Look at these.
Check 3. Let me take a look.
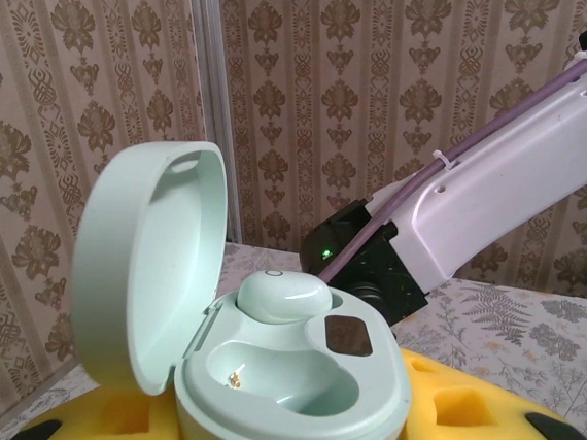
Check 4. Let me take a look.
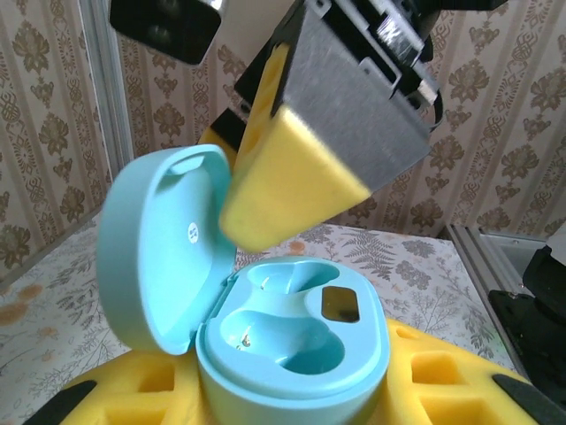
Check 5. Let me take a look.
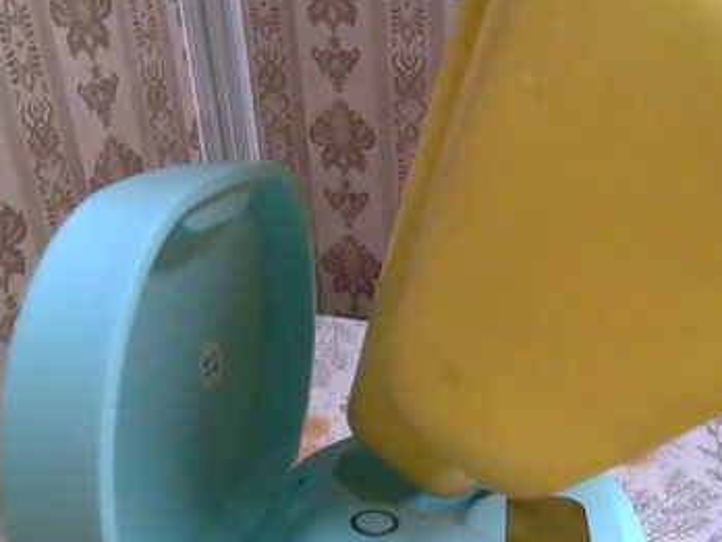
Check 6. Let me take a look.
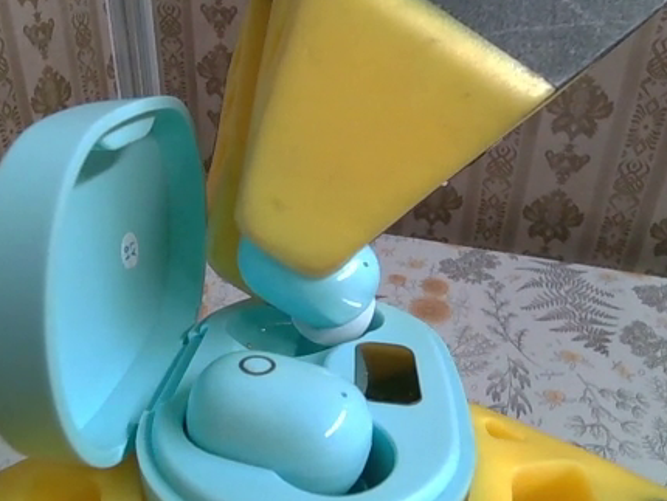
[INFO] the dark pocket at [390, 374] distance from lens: 8.9 cm
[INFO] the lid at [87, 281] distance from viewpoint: 8.0 cm
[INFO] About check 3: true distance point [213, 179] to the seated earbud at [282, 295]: 3.2 cm
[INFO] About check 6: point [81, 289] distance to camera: 7.8 cm
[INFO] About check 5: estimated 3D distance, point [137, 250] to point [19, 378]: 1.3 cm
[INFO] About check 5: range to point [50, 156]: 63.0 cm
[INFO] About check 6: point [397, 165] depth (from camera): 7.6 cm
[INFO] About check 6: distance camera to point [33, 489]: 7.1 cm
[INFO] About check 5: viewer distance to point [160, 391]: 8.3 cm
